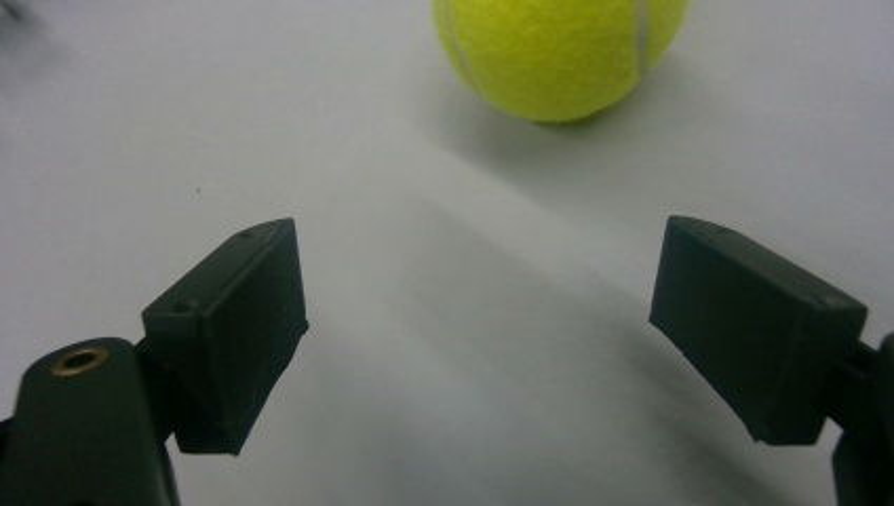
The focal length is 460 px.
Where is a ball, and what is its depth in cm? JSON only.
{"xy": [559, 49], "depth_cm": 10.3}
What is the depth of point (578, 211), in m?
0.132
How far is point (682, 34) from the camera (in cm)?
14.6
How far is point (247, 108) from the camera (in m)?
0.190
